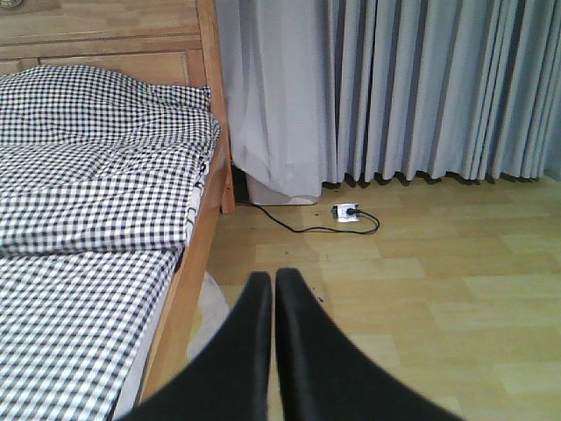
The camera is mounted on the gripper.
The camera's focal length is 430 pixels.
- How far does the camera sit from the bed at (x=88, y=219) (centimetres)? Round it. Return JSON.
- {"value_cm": 93}
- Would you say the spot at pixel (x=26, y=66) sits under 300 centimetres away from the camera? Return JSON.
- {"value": true}
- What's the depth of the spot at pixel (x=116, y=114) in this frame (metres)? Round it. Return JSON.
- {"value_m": 1.54}
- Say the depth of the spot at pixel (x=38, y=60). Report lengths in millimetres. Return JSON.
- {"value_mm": 1685}
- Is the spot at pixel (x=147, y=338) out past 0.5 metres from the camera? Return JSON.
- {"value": true}
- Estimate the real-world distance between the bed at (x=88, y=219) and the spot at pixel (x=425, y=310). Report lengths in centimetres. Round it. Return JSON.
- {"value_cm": 106}
